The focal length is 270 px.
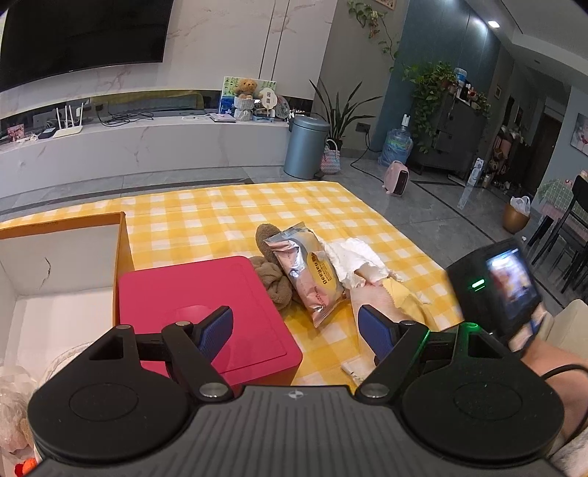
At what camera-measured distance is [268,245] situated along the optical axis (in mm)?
368

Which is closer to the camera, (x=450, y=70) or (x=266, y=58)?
(x=266, y=58)

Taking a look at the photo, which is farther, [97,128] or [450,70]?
[450,70]

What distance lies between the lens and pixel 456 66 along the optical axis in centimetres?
251.5

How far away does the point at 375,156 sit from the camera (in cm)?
285.4

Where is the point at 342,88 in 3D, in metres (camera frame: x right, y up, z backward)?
(0.407, 1.446, -2.157)

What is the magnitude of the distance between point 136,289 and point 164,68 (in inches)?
74.87

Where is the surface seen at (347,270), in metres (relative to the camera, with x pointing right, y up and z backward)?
(0.073, -0.030, -0.399)

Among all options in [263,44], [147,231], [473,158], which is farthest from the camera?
[473,158]

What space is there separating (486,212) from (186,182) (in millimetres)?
2942

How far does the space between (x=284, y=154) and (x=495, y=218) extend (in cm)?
238.0

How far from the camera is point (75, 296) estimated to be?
11.57 inches

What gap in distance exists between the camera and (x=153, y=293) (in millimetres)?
200

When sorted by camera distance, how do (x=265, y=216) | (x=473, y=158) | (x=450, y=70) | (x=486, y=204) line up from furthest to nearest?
(x=473, y=158) > (x=486, y=204) > (x=450, y=70) > (x=265, y=216)

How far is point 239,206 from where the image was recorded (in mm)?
569

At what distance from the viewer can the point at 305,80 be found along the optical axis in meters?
1.948

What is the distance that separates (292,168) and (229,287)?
1806mm

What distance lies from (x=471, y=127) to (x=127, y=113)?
3961 mm

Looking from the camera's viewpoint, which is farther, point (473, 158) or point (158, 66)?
point (473, 158)

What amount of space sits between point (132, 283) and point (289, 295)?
0.200m

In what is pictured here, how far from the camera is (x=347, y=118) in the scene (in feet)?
7.064

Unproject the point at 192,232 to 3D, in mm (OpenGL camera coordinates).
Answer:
(-184, 32, -467)

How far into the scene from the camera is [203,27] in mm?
1333
